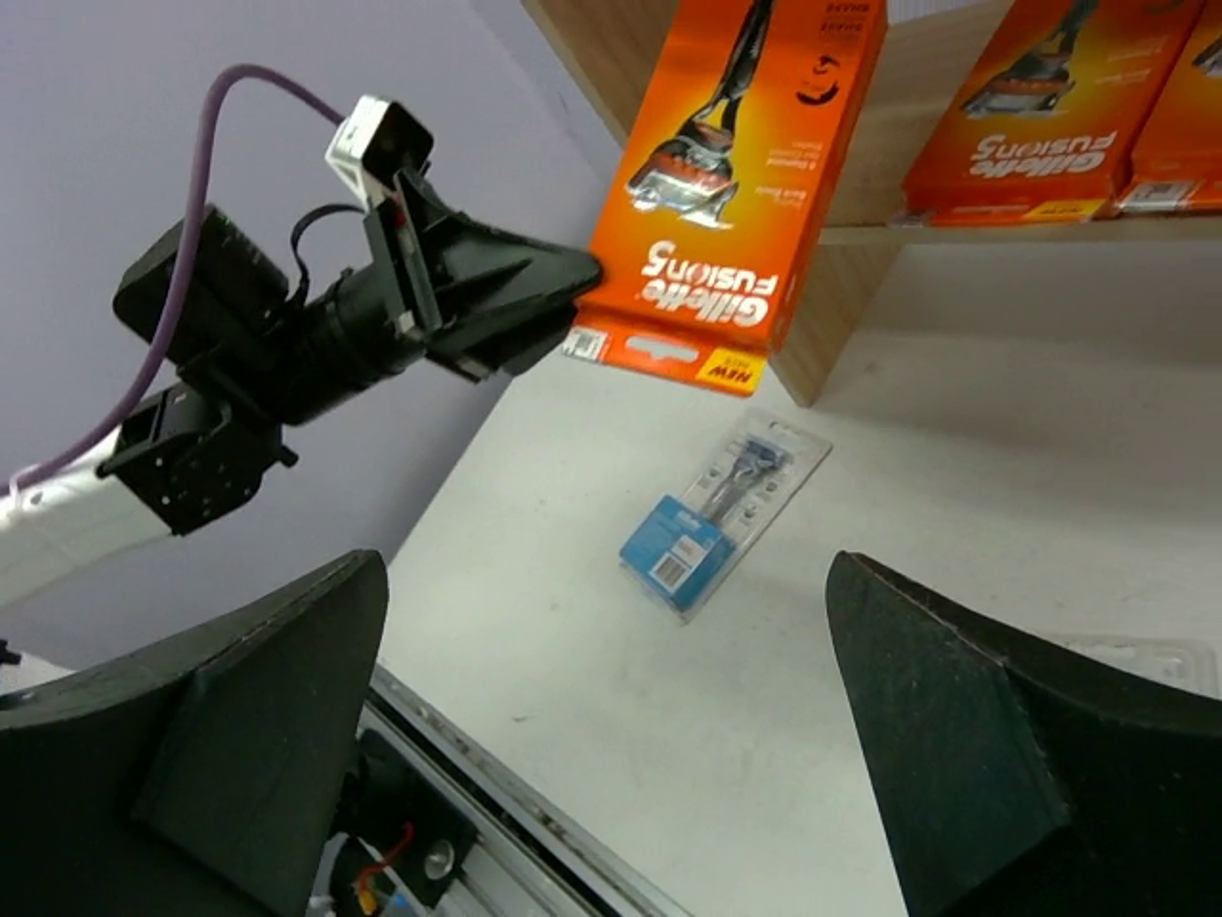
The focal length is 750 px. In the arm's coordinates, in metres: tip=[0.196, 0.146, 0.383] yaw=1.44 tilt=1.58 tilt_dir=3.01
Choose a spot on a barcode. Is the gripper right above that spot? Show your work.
Barcode: pixel (583, 342)
Going straight down, the gripper lands at: (1026, 885)
Error right in the image ~ -0.068 m
Error up in the image ~ 0.188 m
Image right, in the arm's axes = (cos(yaw), sin(yaw)) = (cos(1.44), sin(1.44)) = (0.130, 0.991)
Image up, in the arm's axes = (-sin(yaw), cos(yaw)) = (-0.991, 0.130)
Move = error right * image right + error up * image up = -0.068 * (0.130, 0.991) + 0.188 * (-0.991, 0.130) = (-0.195, -0.043) m
New position = tip + move = (0.196, 0.146) + (-0.195, -0.043) = (0.001, 0.103) m
Length of the move = sqrt((-0.195)**2 + (-0.043)**2) = 0.200 m
Lined up (within 0.02 m)? 0.200 >= 0.02, so no
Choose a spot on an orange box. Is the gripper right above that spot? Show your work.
Orange box: pixel (718, 199)
Going straight down, the gripper lands at: (1026, 885)
Error right in the image ~ 0.012 m (as if seen from straight overhead; perspective puts the point's pixel left of the landing spot)
Error up in the image ~ 0.224 m
Image right, in the arm's axes = (cos(yaw), sin(yaw)) = (cos(1.44), sin(1.44)) = (0.130, 0.991)
Image up, in the arm's axes = (-sin(yaw), cos(yaw)) = (-0.991, 0.130)
Move = error right * image right + error up * image up = 0.012 * (0.130, 0.991) + 0.224 * (-0.991, 0.130) = (-0.220, 0.041) m
New position = tip + move = (0.196, 0.146) + (-0.220, 0.041) = (-0.024, 0.187) m
Length of the move = sqrt((-0.220)**2 + 0.041**2) = 0.224 m
Lined up (within 0.02 m)? 0.224 >= 0.02, so no
